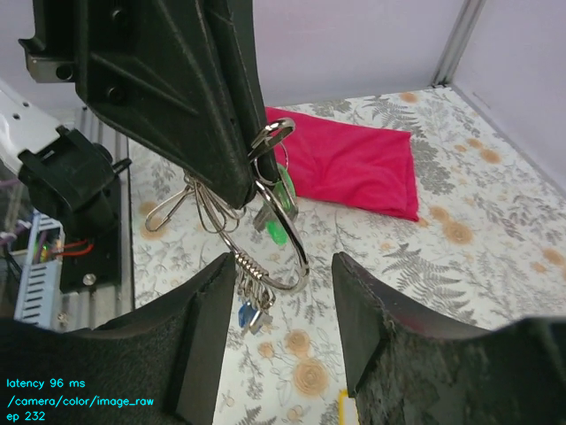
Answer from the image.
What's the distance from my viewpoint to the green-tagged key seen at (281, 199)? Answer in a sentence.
The green-tagged key seen at (281, 199) appears at a camera distance of 13.6 cm.
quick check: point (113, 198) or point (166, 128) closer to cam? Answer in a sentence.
Measured from the camera, the closer of point (113, 198) and point (166, 128) is point (166, 128).
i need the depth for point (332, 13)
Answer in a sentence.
Point (332, 13) sits 65.7 cm from the camera.
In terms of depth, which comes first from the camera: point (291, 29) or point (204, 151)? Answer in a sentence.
In this photo, of point (291, 29) and point (204, 151), the one closer to the camera is point (204, 151).
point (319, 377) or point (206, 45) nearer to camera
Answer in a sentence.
Between point (319, 377) and point (206, 45), the lens is nearest to point (206, 45).
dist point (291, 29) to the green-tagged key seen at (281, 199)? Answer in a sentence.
The distance from point (291, 29) to the green-tagged key seen at (281, 199) is 62.9 cm.
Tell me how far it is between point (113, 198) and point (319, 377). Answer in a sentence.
Between point (113, 198) and point (319, 377), the distance is 37.9 cm.
